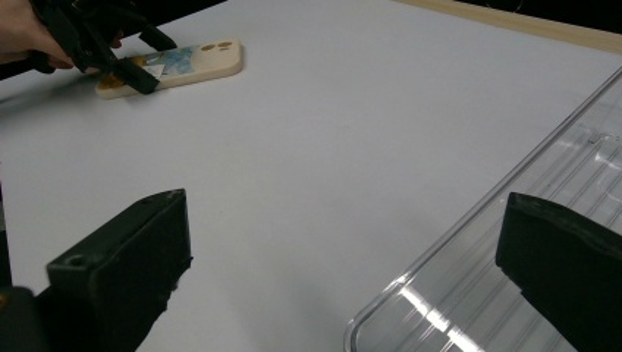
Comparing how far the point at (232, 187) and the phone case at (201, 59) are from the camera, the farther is the phone case at (201, 59).
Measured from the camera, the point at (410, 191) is 21.9 cm away.
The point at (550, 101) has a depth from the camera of 25.9 cm.
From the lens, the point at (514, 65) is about 30.0 cm away.
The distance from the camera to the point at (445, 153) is 23.9 cm.
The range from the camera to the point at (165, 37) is 40.7 cm.
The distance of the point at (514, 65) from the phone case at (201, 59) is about 33.4 cm.
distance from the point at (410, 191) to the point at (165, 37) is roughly 36.8 cm
